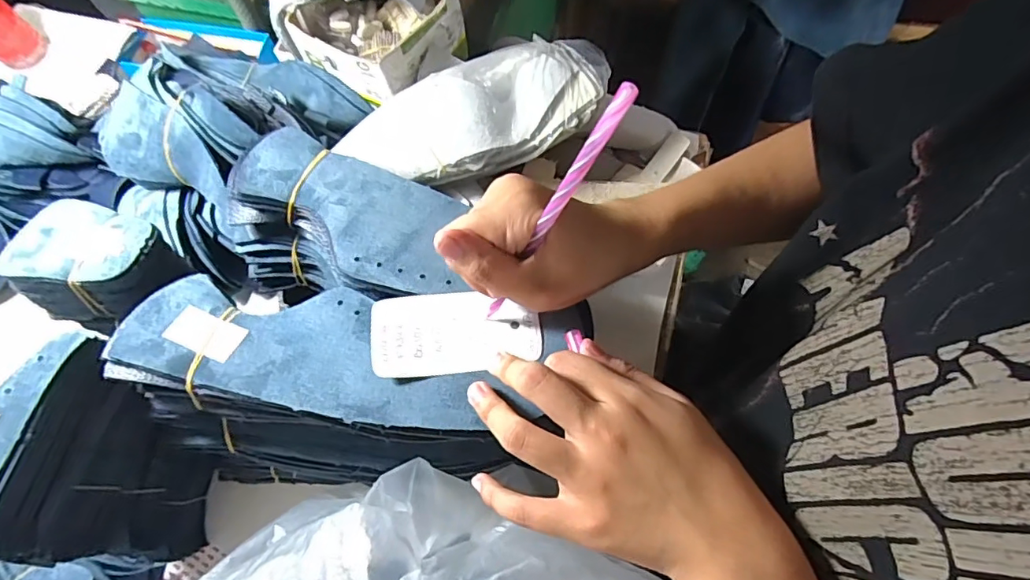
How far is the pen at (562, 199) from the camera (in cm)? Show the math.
Edges: (635, 84), (487, 314)
True size across the line of sight ≈ 14.3 cm
Size in the image = √((635 - 487)² + (314 - 84)²) = 274 px
Focal length ≈ 530 px
Depth = focal length · true size / size in the image = 530 · 14.3 / 274 = 27.7 cm
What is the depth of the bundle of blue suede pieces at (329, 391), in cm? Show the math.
Edges: (103, 373), (529, 404)
True size across the line of sight ≈ 29.1 cm
Size in the image = √((529 - 103)² + (404 - 373)²) = 427 px
Depth = focal length · true size / size in the image = 530 · 29.1 / 427 = 36.1 cm
